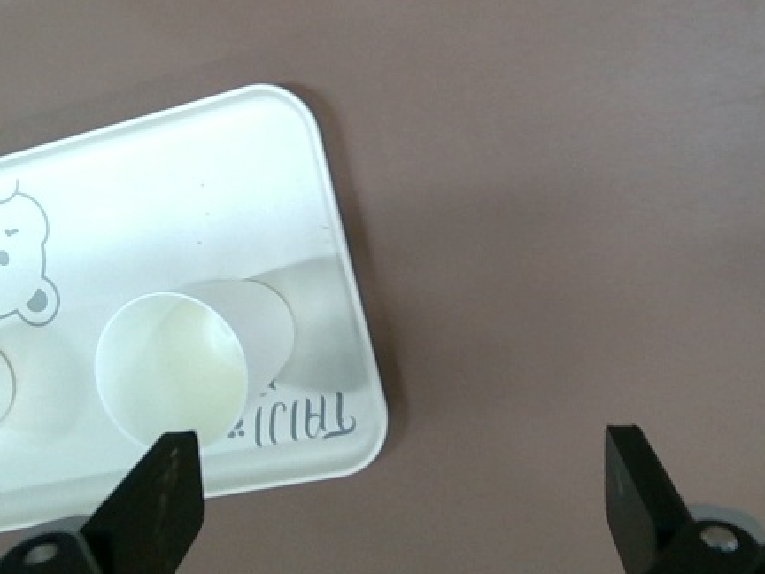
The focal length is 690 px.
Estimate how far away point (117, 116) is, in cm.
40.2
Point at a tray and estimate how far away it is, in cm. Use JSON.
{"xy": [209, 188], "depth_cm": 39.1}
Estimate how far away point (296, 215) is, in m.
0.38
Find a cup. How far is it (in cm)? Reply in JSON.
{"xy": [183, 356], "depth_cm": 39.5}
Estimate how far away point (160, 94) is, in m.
0.40
